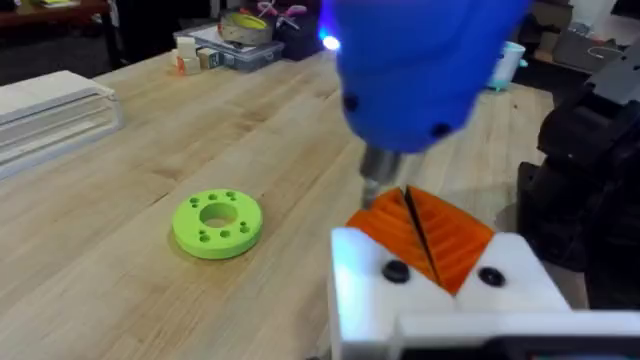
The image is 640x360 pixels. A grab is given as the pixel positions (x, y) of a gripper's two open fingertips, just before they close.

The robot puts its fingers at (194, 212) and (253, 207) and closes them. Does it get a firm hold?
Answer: No

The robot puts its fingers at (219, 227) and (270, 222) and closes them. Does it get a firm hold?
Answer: Yes

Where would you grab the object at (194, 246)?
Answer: [[218, 221], [219, 277]]

